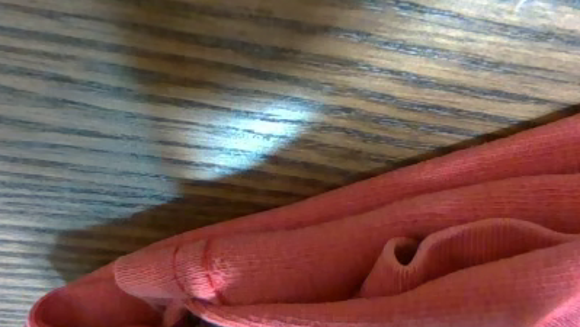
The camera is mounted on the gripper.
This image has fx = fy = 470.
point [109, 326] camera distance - 3.6in
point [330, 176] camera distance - 3.3in
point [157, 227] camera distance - 3.6in
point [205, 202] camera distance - 3.4in
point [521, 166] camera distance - 2.9in
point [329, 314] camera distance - 2.7in
